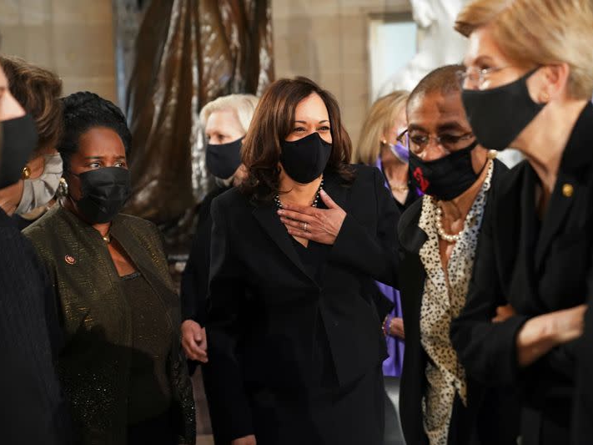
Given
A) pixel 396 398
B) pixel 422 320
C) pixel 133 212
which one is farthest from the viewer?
pixel 133 212

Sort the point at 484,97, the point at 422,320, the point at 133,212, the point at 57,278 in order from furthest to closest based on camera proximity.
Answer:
1. the point at 133,212
2. the point at 57,278
3. the point at 422,320
4. the point at 484,97

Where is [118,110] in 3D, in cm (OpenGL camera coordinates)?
(-66, 42, -296)

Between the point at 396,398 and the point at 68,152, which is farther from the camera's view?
the point at 396,398

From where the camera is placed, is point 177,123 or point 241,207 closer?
point 241,207

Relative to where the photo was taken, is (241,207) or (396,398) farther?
(396,398)

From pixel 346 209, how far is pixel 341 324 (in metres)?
0.40

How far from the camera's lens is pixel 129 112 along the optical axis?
5.83 m

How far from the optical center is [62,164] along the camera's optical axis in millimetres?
2667

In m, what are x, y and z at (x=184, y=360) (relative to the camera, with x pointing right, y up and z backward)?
(-0.41, -0.51, -2.94)

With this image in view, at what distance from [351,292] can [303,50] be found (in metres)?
3.53

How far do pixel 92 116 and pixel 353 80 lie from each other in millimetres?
3296

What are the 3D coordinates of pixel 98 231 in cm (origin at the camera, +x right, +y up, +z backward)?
(-69, -3, -278)

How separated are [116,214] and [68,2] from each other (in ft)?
13.5

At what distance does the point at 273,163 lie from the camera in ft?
8.74

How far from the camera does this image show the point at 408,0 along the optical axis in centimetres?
583

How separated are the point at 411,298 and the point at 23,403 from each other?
1.22 metres

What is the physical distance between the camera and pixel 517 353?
1.62m

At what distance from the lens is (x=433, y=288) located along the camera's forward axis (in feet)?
6.85

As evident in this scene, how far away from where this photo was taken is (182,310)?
3314 mm

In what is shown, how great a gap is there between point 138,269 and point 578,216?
1.69 m

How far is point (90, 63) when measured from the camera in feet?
20.9

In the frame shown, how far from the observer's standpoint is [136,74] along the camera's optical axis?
5.84 meters
